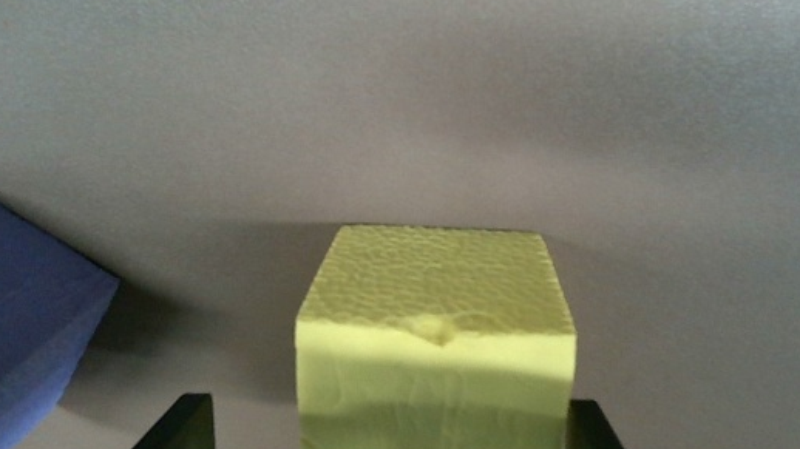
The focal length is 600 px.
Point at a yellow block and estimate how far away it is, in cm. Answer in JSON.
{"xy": [434, 332], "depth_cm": 12.5}
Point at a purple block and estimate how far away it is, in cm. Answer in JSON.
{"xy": [16, 301], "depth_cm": 15.7}
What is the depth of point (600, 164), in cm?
17.0
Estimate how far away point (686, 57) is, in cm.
15.9
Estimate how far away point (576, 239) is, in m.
0.177
